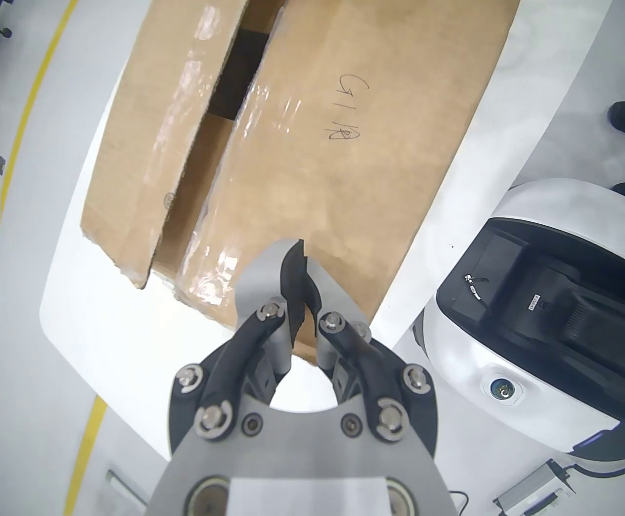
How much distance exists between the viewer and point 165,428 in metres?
0.387

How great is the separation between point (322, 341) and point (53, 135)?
2.013 meters

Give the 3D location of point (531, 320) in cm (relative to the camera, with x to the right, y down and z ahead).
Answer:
(56.8, 15.3, 54.5)

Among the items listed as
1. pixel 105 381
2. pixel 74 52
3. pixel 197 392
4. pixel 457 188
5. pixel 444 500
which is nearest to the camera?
pixel 444 500

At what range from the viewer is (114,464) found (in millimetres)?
1267

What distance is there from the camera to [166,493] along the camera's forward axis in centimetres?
4.6

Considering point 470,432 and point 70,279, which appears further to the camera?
point 470,432

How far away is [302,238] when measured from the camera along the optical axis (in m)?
0.134

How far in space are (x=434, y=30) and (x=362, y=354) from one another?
16.5 cm

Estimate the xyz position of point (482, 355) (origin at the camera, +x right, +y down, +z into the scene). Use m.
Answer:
(0.399, 0.213, 0.497)

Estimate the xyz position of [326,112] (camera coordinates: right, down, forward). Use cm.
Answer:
(1.3, -8.0, 12.4)

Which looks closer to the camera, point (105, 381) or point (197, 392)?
point (197, 392)

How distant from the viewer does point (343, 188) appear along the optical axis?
0.129m

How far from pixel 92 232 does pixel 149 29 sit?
158 mm

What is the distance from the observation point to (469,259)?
0.589 metres

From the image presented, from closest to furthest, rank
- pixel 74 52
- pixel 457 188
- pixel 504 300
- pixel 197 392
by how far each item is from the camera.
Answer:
pixel 197 392 < pixel 457 188 < pixel 504 300 < pixel 74 52

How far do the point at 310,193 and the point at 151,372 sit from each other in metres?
0.431

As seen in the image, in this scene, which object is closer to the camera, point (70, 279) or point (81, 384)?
point (70, 279)

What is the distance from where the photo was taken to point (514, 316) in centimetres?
56.3

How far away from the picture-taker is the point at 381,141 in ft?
0.405

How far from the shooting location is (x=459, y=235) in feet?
0.866

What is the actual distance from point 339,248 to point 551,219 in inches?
23.73

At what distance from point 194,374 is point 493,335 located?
0.718m
